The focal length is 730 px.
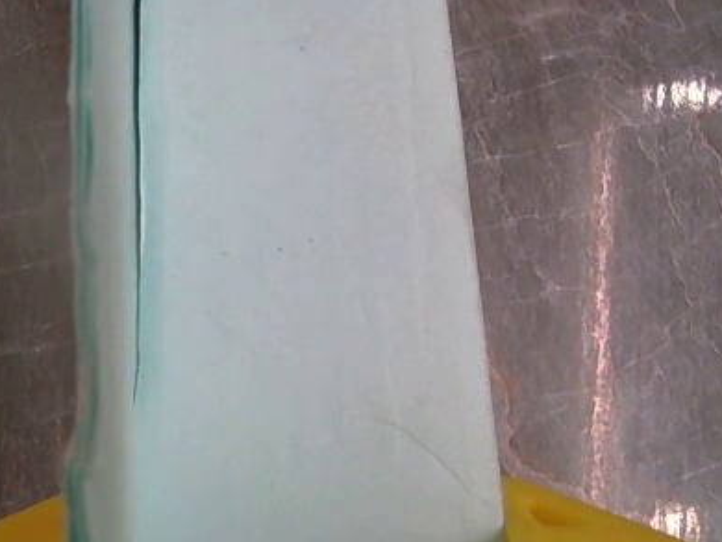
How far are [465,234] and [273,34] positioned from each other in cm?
3.3

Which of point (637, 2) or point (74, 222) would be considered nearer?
point (74, 222)

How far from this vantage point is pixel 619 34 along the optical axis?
0.217 m

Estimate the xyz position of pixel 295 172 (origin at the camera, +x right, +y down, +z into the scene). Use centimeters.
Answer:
(-0.7, -1.1, 8.0)

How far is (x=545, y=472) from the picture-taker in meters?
0.192

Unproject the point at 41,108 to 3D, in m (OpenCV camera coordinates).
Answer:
(-0.086, -0.044, 0.190)

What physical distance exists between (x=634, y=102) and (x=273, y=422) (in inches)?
7.03

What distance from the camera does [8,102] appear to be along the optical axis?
7.42 inches

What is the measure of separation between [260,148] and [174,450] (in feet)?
0.109

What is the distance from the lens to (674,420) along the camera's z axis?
199mm

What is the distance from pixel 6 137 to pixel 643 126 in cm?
17.7

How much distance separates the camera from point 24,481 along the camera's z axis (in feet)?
0.569

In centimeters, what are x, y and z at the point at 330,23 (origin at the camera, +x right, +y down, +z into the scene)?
(-0.4, -3.0, 8.7)

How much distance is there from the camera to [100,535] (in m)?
0.066

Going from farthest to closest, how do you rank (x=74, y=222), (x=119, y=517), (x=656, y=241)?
1. (x=656, y=241)
2. (x=74, y=222)
3. (x=119, y=517)

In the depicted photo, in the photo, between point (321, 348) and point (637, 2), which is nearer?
point (321, 348)

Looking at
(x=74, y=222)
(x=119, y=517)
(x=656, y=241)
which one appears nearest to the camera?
(x=119, y=517)

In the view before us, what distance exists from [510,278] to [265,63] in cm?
12.9

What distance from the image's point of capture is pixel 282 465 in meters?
0.070

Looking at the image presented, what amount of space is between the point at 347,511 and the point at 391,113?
0.144ft

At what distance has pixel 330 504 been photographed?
0.231 feet

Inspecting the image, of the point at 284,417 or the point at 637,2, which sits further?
the point at 637,2

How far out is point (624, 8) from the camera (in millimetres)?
219
